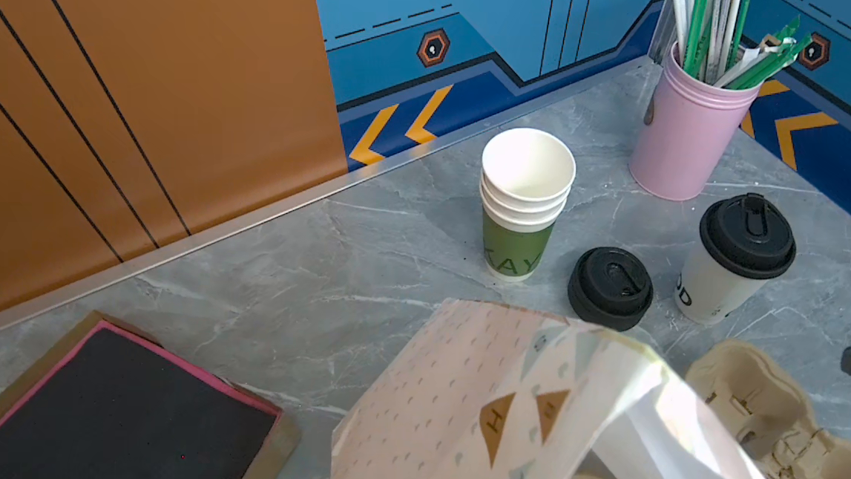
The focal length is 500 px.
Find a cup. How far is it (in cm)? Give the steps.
Position in the image: (746, 249)
Endpoints: (700, 221), (754, 292)
Size in pixels = sqrt((754 - 700)^2 + (292 - 221)^2) = 89 px
True size ≈ 8.2 cm
Depth = focal length * true size / size in pixels = 500 * 8.2 / 89 = 46.1 cm
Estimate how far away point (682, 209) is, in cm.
65.7
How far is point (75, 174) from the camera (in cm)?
47.1
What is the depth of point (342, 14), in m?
0.52
